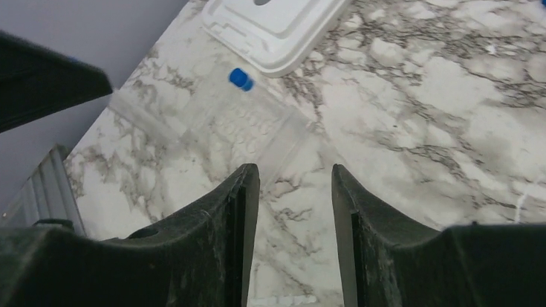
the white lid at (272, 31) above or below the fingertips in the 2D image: above
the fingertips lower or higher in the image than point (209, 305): higher
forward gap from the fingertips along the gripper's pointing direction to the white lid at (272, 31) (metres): 0.231
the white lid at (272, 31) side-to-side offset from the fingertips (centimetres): 3.1 to the left
